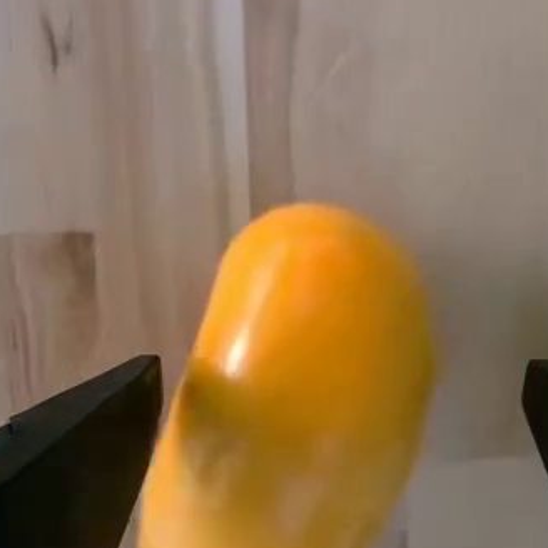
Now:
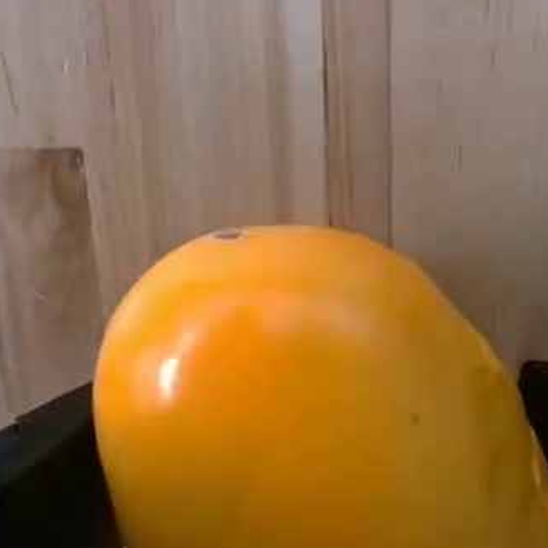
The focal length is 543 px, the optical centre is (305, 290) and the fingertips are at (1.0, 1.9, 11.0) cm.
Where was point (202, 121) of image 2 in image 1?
[173, 214]
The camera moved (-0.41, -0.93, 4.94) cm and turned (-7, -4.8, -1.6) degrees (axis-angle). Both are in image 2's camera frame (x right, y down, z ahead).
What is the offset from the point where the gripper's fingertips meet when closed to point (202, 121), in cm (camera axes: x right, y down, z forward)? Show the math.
Same point in image 1: (173, 214)
Lens distortion: small
Without the rotation = (173, 214) rotated by (7, 4.8, 1.6) degrees = (221, 144)
Parallax in y = 144 - 121 = 23 px
Pixels from centre = 144 - 290 = -146 px
Depth = (focal length * move down - pixels from centre * move ahead) / parallax = (543 * (-0.93) - (-146) * 4.94) / 23 = (-504.99 - (-721.24)) / 23 = 216.25 / 23 = 9.4 cm
Right of the camera = (x - centre x) * depth / focal length = (202 - 305) * 9.4 / 543 = -1.8 cm
Down from the camera = (y - centre y) * depth / focal length = (121 - 290) * 9.4 / 543 = -2.9 cm
From the fingertips = (right, down, depth) - fingertips = (-1.8, -2.9, 9.4) - (1.0, 1.9, 11.0) = (-2.8, -4.8, -1.6) cm
Between the fingers? no
